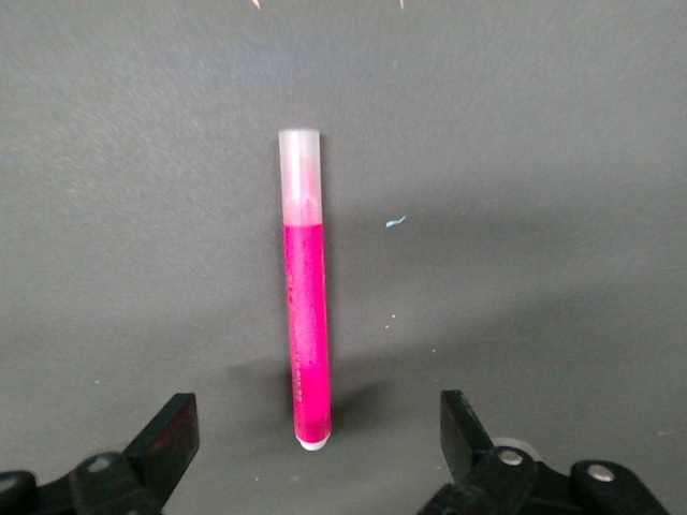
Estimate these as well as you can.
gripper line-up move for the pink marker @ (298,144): left: 8 mm, up: 107 mm
